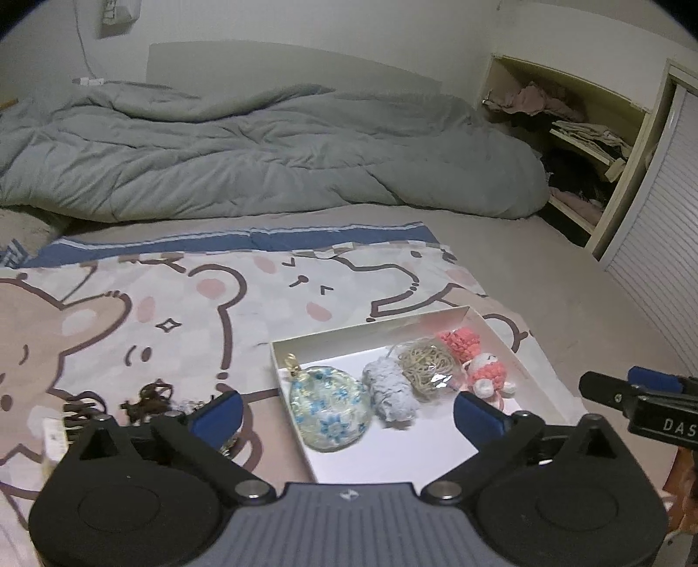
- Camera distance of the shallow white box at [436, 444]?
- 355 millimetres.
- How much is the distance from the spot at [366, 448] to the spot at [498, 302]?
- 437 millimetres.
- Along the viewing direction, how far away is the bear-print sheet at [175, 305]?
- 424 millimetres.
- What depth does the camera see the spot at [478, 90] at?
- 1181 millimetres.
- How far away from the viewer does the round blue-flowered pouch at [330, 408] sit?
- 337 millimetres.
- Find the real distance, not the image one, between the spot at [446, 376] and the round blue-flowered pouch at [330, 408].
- 148 millimetres.
